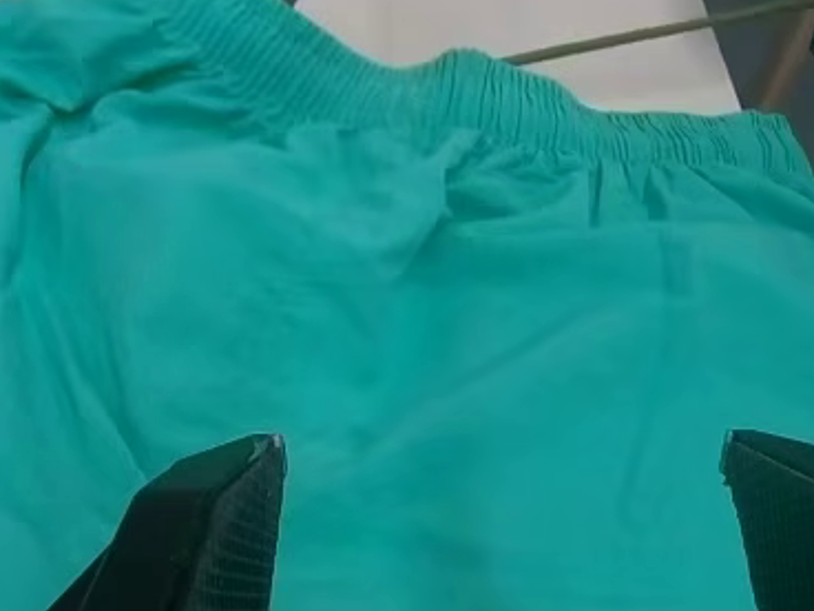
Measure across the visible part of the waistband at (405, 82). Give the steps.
Real size ≈ 16.8 cm
Opposite edges: (157, 13), (705, 166)
Size in pixels = √((705 − 157)² + (166 − 13)²) = 569 px
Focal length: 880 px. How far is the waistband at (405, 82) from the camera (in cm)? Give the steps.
Depth = focal length × real size ÷ size in pixels = 880 × 16.8 ÷ 569 = 26.0 cm
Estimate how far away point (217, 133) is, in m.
0.239
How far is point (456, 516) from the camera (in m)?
0.176
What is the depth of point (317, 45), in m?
0.254
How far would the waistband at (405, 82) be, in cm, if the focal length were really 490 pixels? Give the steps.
Depth = focal length × real size ÷ size in pixels = 490 × 16.8 ÷ 569 = 14.5 cm
